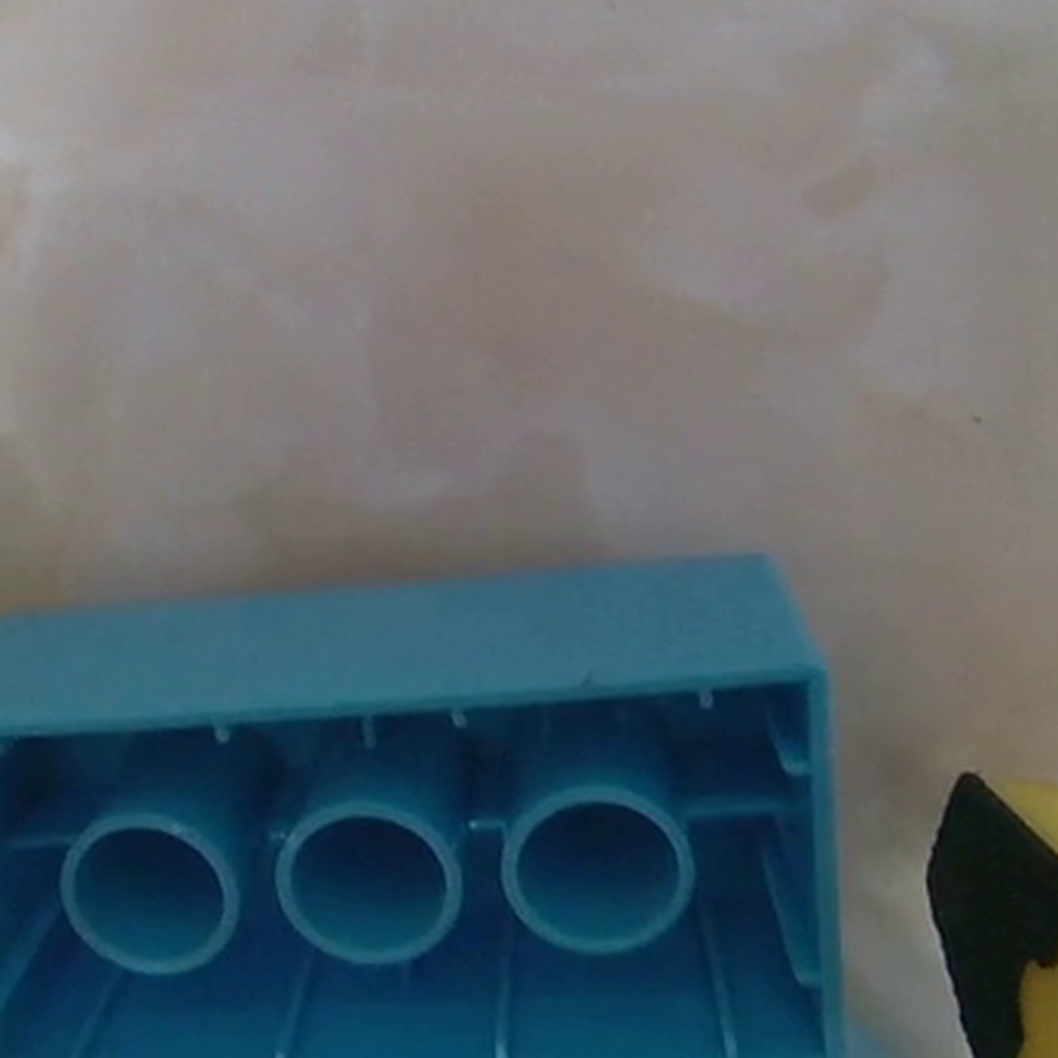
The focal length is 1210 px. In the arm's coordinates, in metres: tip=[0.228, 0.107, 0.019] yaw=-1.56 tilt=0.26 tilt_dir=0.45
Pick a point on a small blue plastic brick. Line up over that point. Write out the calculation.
Small blue plastic brick: pixel (487, 830)
Going straight down, the gripper lands at: (446, 840)
Error right in the image ≈ 0.004 m
Error up in the image ≈ 0.007 m
Image right, in the arm's axes = (cos(yaw), sin(yaw)) = (cos(-1.56), sin(-1.56)) = (0.011, -1.000)
Image up, in the arm's axes = (-sin(yaw), cos(yaw)) = (1.000, 0.011)
Move = error right × image right + error up × image up = 0.004 × (0.011, -1.000) + 0.007 × (1.000, 0.011) = (0.007, -0.004) m
New position = tip + move = (0.228, 0.107) + (0.007, -0.004) = (0.235, 0.103) m
Length of the move = √(0.007² + (-0.004)²) = 0.008 m
Lined up already (within 0.02 m)? 0.008 < 0.02, so yes
